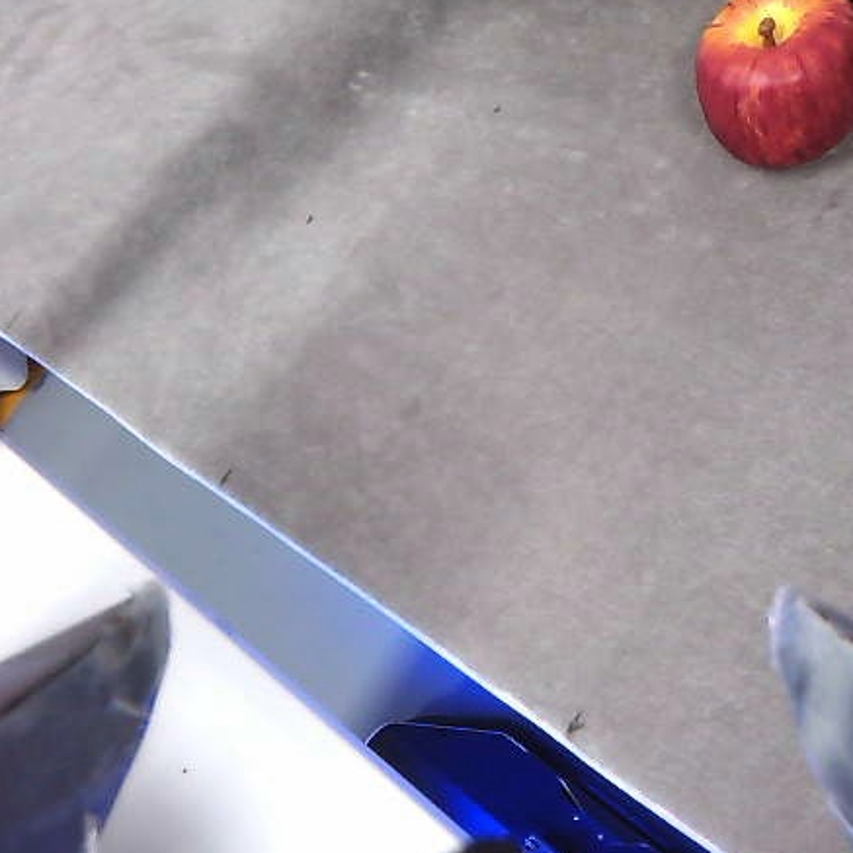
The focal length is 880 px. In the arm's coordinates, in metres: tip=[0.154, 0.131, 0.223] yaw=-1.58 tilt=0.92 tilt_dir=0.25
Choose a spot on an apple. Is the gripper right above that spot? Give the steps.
Apple: at (781, 55)
Going straight down, the gripper lands at: (663, 797)
Gap right in the image ≈ 0.082 m
Gap up in the image ≈ 0.264 m
Image right, in the arm's axes = (cos(yaw), sin(yaw)) = (cos(-1.58), sin(-1.58)) = (-0.009, -1.000)
Image up, in the arm's axes = (-sin(yaw), cos(yaw)) = (1.000, -0.009)
Move = gap right * image right + gap up * image up = 0.082 * (-0.009, -1.000) + 0.264 * (1.000, -0.009) = (0.263, -0.084) m
Target = tip + move = (0.154, 0.131) + (0.263, -0.084) = (0.417, 0.047) m
Distance to move = sqrt(0.263^2 + (-0.084)^2) = 0.276 m
Lined up (within 0.02 m)? 0.276 >= 0.02, so no
